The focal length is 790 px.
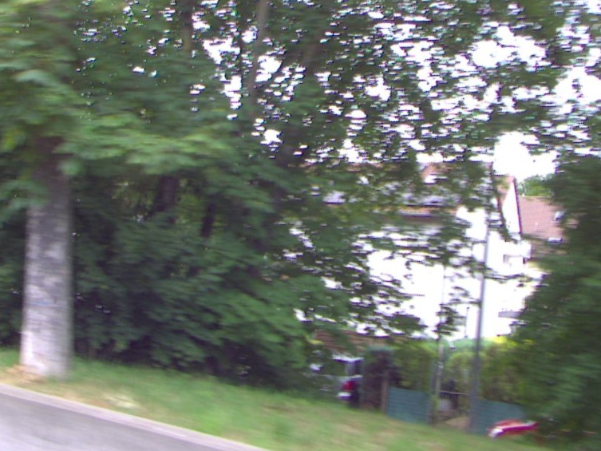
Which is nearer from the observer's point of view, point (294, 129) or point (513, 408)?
point (294, 129)

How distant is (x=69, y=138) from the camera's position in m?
5.59

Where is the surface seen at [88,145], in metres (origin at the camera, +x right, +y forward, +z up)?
(-1.47, 5.42, 0.53)

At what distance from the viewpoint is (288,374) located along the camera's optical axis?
10.6 meters

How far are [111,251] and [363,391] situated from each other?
38.4 feet

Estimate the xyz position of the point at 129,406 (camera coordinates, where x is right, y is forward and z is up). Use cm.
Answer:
(-144, 643, -146)

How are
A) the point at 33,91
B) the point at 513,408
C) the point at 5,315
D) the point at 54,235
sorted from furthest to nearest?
the point at 513,408 > the point at 5,315 > the point at 54,235 > the point at 33,91

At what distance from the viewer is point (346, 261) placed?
10.7m

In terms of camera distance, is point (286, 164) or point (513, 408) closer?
point (286, 164)

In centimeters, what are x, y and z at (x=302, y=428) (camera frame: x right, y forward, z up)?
(1, 678, -170)

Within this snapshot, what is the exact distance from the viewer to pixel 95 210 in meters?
8.49

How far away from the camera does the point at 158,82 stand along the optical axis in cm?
668

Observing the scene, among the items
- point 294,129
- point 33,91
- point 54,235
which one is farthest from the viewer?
point 294,129

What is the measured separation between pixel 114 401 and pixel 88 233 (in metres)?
4.97

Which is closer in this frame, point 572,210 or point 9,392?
point 9,392

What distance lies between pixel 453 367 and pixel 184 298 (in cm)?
1427

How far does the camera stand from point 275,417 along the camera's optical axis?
708 cm

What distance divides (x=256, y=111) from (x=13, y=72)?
17.1 ft

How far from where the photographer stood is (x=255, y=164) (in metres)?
10.3

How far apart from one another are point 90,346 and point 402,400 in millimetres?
11156

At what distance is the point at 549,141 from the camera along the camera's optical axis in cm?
1140

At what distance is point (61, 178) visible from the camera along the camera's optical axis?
22.1 ft

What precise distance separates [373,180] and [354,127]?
1.09m
